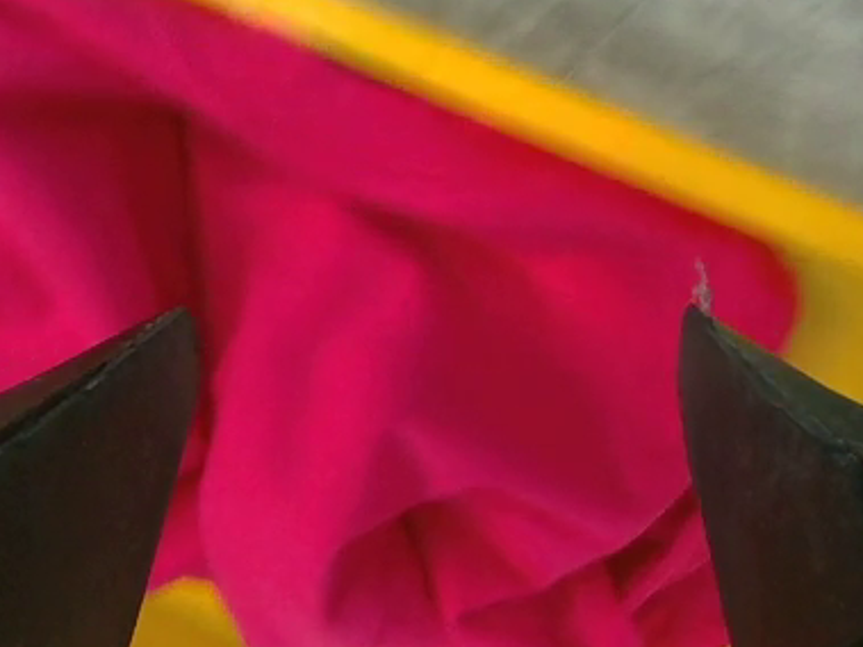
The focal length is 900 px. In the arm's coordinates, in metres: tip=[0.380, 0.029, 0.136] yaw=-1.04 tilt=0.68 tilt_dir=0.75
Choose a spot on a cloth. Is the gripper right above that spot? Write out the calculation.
Cloth: pixel (433, 504)
Spot straight below the gripper: (493, 238)
Error right in the picture ≈ -0.014 m
Error up in the picture ≈ -0.067 m
Picture right, in the arm's axes = (cos(yaw), sin(yaw)) = (cos(-1.04), sin(-1.04)) = (0.506, -0.862)
Picture up, in the arm's axes = (-sin(yaw), cos(yaw)) = (0.862, 0.506)
Move = error right * picture right + error up * picture up = -0.014 * (0.506, -0.862) + (-0.067) * (0.862, 0.506) = (-0.065, -0.022) m
Target = tip + move = (0.380, 0.029) + (-0.065, -0.022) = (0.315, 0.007) m
Length of the move = sqrt((-0.065)^2 + (-0.022)^2) = 0.069 m
Lined up (within 0.02 m)? 0.069 >= 0.02, so no
